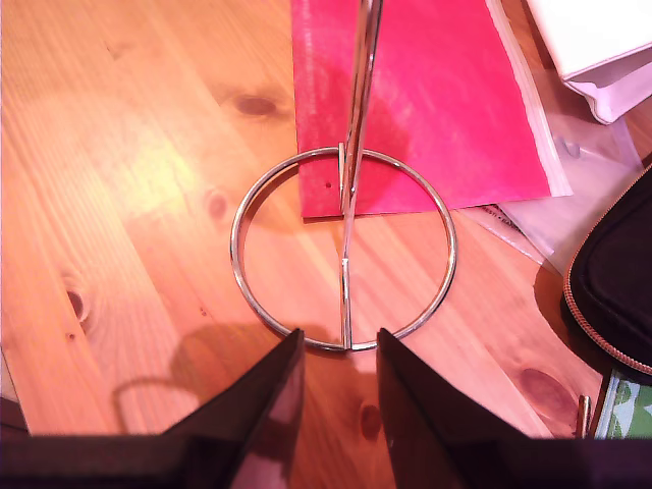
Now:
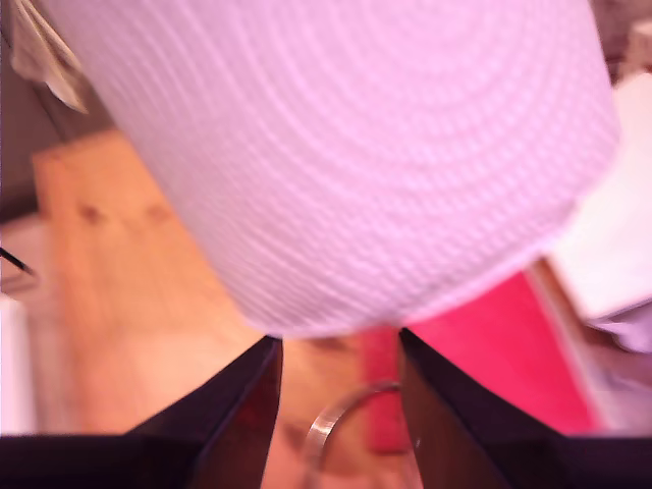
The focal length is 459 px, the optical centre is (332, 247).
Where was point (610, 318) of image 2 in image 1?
[587, 73]
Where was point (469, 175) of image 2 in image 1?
out of view
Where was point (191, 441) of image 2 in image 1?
on the gripper
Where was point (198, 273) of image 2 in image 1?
[87, 17]
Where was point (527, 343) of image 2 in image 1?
[486, 108]
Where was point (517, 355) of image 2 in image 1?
[473, 120]
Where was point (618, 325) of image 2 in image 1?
[592, 84]
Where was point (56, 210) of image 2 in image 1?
out of view
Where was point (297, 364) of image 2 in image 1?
[220, 128]
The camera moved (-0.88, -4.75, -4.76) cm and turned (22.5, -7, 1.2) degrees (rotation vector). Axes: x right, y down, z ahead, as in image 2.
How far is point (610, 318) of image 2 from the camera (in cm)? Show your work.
In image 1: (587, 73)
Lens distortion: small
Corrected for the turn = (587, 73) rotated by (-22.5, 7, -1.2) degrees = (643, 250)
Disparity in y = 250 - 318 = -68 px
Pixels from centre = 250 - 247 = 3 px
Depth = (focal length × move down - pixels from centre × move ahead) / disparity = (459 × (-4.75) - 3 × (-4.76)) / (-68) = (-2180.25 - (-14.28)) / (-68) = -2165.97 / (-68) = 31.9 cm
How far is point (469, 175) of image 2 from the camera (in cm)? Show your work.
In image 1: out of view, so can't triangulate
Depth ≈ 9.4 cm
